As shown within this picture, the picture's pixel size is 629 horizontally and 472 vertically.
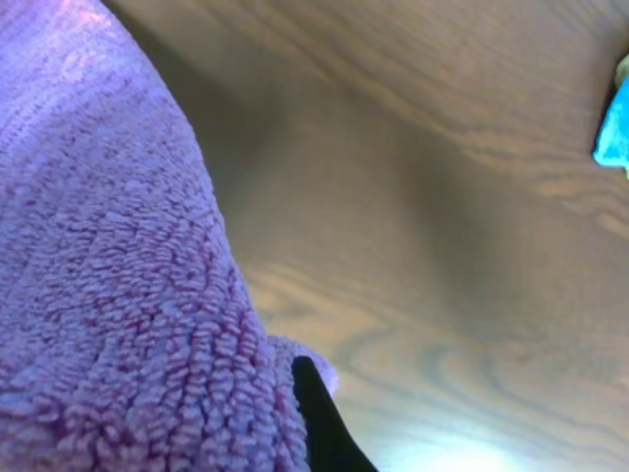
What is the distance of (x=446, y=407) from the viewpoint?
1.370 ft

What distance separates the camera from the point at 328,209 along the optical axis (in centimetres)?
34.9

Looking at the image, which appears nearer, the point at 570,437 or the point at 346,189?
the point at 346,189

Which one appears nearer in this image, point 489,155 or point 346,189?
point 346,189

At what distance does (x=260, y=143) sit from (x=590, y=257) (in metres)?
0.420

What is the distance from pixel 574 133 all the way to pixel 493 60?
0.142 metres

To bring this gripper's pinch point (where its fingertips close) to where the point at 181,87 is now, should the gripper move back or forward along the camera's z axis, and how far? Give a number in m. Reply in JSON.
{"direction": "forward", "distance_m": 0.196}

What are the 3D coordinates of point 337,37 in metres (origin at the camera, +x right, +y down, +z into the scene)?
(0.018, -0.162, 0.348)

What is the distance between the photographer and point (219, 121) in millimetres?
304

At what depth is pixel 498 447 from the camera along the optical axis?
0.454 meters

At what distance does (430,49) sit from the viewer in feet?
1.295

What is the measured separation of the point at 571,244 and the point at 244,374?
0.521m

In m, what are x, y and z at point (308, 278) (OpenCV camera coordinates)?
(-0.006, 0.034, 0.343)

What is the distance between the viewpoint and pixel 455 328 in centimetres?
42.0

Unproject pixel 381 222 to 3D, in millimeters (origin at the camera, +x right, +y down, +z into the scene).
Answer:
(57, -12, 375)

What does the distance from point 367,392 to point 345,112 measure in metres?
0.240

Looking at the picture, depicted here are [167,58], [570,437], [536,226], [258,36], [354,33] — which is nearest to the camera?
[167,58]

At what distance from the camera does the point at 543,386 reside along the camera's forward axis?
484mm

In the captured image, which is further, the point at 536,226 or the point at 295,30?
the point at 536,226

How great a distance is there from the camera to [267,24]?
31.9 centimetres

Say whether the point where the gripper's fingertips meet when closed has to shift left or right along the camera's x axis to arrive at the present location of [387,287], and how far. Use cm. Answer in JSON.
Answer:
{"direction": "right", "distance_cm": 7.0}

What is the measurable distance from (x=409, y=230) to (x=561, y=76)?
0.267m

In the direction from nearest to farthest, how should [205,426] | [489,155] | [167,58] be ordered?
[205,426] < [167,58] < [489,155]

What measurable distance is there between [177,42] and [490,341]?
0.396m

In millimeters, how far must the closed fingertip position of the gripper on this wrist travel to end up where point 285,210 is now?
243

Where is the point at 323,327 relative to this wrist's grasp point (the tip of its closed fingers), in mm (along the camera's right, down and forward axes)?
(14, 40, 256)

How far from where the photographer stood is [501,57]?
438 millimetres
